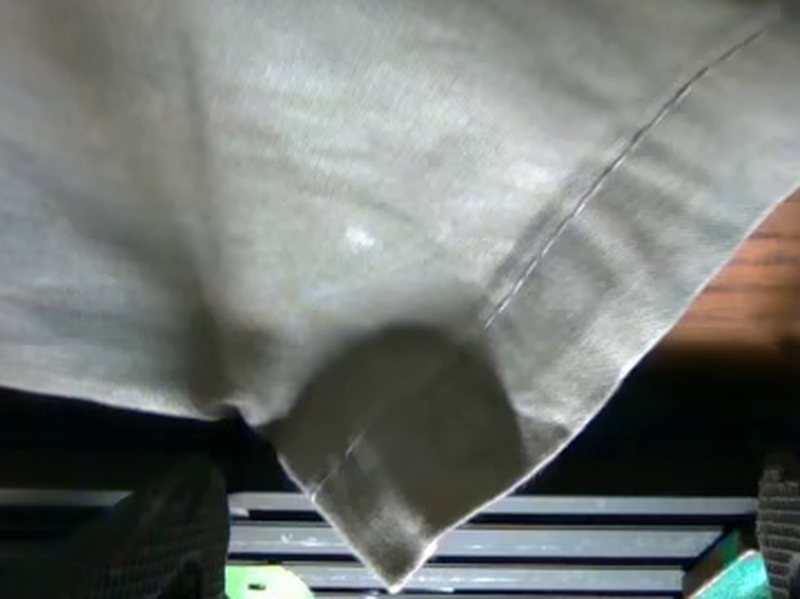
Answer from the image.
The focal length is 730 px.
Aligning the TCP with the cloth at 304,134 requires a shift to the left.
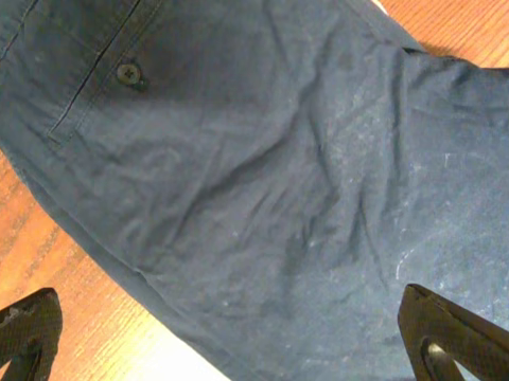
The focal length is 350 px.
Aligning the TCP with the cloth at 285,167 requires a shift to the right.
